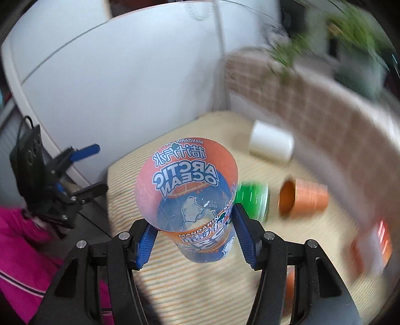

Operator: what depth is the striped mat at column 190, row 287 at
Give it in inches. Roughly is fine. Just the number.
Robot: 7
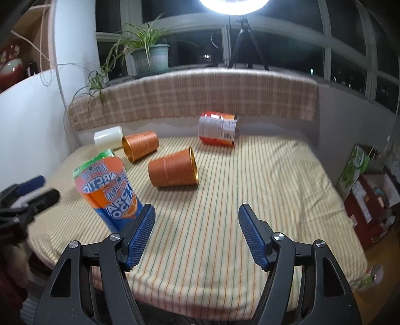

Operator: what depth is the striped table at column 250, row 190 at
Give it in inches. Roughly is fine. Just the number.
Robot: 11
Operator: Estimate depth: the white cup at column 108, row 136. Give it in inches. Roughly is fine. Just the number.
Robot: 16
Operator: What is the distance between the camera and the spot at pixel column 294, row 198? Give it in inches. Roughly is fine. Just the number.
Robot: 9
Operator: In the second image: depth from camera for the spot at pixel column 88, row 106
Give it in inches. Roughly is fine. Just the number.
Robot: 17
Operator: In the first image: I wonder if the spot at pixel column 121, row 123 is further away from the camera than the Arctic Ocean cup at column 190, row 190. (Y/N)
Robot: Y
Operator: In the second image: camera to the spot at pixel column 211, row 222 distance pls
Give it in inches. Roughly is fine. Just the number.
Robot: 9
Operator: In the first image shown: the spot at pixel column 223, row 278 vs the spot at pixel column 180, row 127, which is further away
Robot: spot at pixel column 180, row 127
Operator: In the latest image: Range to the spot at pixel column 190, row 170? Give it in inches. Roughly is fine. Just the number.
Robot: 10
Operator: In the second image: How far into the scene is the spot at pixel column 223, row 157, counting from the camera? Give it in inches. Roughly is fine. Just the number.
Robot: 14
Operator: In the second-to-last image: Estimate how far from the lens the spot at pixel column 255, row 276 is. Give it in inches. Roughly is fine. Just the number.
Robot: 7
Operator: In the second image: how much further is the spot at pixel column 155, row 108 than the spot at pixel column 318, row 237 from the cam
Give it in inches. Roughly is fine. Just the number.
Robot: 11
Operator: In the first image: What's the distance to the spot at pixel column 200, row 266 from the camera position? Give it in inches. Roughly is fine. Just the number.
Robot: 8
